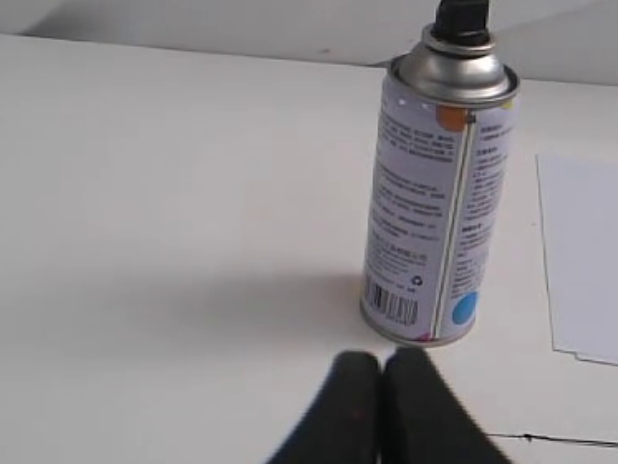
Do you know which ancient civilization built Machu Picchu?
Machu Picchu was built by the Inca.
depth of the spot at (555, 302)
43.0cm
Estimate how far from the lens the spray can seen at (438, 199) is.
34.3cm
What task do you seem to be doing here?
I seem to be reaching toward a can on a white surface, perhaps to pick it up.
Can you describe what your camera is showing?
A metal can with a black top and a pale printed label stands on a white surface, with white sheets to its right and a dark, blurry gripper at the bottom.
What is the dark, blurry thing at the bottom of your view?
It looks like the tips of my own gripper.
